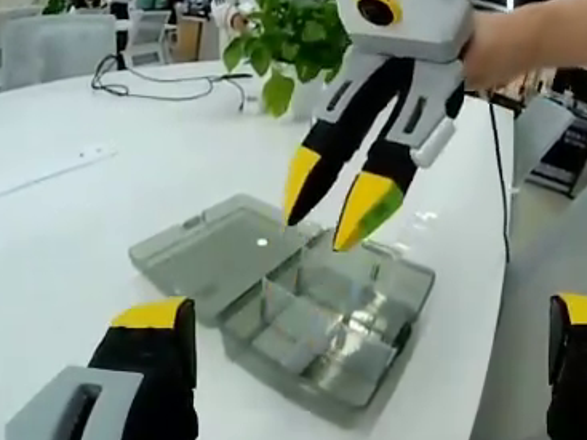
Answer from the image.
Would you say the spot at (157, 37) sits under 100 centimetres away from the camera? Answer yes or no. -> No.
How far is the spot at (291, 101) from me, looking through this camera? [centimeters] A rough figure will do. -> About 69 centimetres.
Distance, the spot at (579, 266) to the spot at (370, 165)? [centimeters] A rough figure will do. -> About 25 centimetres.
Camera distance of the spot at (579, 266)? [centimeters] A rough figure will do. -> About 24 centimetres.
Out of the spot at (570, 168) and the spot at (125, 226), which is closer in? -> The spot at (125, 226).
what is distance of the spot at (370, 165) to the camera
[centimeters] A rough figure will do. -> About 18 centimetres.
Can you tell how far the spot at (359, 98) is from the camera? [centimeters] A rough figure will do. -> About 20 centimetres.
